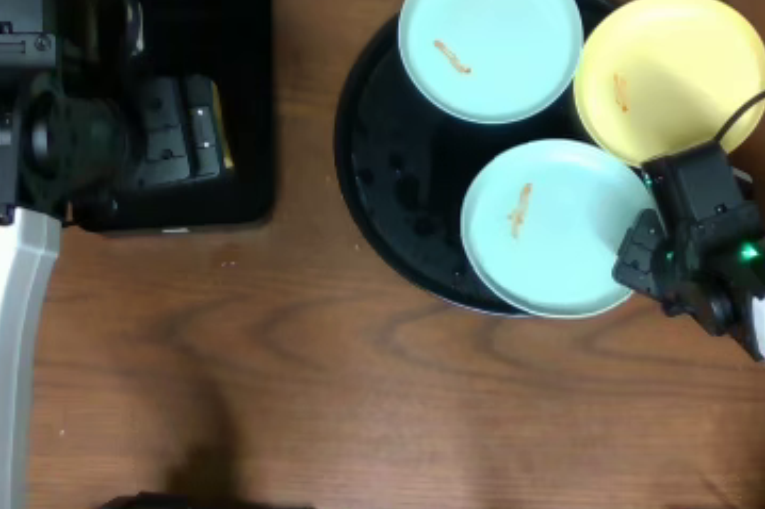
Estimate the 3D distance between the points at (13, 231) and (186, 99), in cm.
21.1
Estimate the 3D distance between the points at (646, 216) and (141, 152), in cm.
41.5
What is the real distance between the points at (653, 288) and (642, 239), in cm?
4.1
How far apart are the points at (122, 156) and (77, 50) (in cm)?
7.9
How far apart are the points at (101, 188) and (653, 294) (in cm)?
44.4
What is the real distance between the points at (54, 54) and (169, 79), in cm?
12.4
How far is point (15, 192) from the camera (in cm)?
40.3
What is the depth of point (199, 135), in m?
0.609
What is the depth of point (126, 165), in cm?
56.7
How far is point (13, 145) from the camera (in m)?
0.407
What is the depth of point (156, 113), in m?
0.590
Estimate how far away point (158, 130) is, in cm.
59.0
